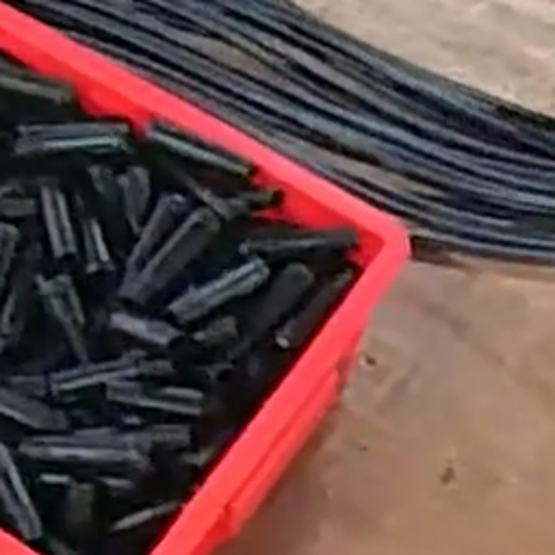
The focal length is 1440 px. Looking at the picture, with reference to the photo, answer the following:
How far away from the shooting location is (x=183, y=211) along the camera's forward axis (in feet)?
2.853

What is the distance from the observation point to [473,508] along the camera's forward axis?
0.937 m

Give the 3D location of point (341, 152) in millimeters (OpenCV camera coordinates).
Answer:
(47, -92, 1065)

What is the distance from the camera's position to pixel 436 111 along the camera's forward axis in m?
1.082

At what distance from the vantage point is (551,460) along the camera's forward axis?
3.169ft

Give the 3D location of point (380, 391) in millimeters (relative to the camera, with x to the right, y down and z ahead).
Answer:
(68, 75, 971)

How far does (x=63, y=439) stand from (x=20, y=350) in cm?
6.7

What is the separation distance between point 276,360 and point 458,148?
1.001ft

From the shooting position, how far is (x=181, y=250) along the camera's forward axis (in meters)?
0.861

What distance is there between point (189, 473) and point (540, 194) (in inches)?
15.85

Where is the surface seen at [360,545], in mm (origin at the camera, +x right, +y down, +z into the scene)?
(51, 166, 915)

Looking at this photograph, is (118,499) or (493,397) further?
(493,397)

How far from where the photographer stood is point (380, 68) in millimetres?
1104

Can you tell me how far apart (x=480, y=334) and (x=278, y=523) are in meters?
0.201

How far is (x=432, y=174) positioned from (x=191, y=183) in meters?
0.250

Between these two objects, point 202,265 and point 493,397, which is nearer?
point 202,265

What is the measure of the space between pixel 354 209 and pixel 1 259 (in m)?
0.213

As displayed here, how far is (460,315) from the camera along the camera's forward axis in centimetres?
101.1

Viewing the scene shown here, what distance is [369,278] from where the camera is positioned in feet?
2.812

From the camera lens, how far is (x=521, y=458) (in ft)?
3.157
